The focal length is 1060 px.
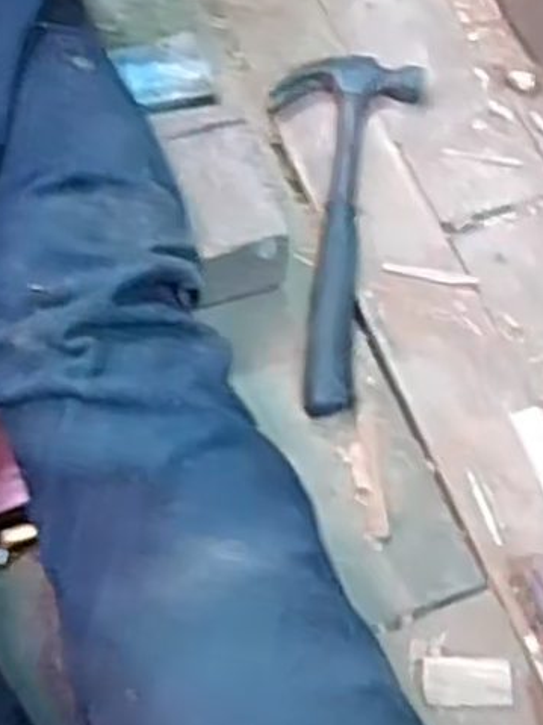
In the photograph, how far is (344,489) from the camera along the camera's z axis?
0.720 meters

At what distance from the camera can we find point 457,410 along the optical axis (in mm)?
750

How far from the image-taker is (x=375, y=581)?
0.693 meters

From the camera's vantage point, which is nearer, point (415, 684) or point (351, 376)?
point (415, 684)

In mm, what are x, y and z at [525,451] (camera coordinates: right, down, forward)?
(176, 62, 723)

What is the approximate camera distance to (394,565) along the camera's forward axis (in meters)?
0.697

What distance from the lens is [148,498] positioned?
1.584 feet

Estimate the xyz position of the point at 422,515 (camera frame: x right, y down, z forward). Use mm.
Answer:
(103, 103, 713)

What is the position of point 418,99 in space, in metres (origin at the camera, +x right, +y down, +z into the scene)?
(0.125, -0.224, 0.887)

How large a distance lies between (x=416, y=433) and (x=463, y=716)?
0.193 metres

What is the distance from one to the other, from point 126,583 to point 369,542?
0.262 metres

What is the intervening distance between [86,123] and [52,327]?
6.74 inches

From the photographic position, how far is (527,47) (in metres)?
0.925

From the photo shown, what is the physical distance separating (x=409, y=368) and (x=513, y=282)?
113 mm

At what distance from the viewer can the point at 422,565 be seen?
2.287ft

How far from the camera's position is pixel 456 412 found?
2.456 ft

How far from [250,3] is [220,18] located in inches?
1.35

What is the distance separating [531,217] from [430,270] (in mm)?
100

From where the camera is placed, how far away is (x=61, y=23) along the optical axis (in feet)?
2.336
